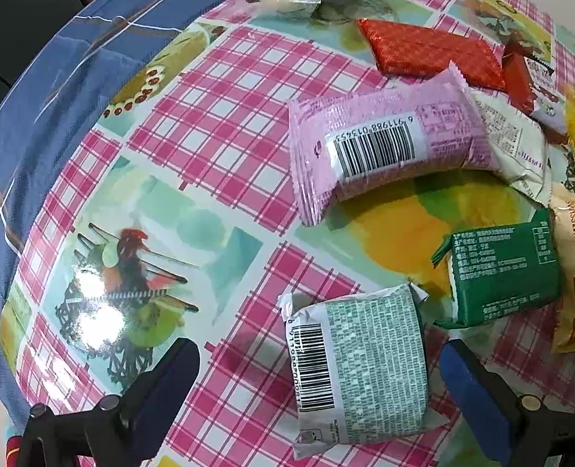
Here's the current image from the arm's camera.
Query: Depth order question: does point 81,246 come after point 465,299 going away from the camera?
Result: yep
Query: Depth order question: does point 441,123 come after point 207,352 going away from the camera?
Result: nope
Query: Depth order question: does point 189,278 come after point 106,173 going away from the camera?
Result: nope
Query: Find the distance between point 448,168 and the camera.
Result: 4.6 inches
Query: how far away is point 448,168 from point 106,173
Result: 7.5 inches
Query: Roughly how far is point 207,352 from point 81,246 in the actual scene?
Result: 4.0 inches
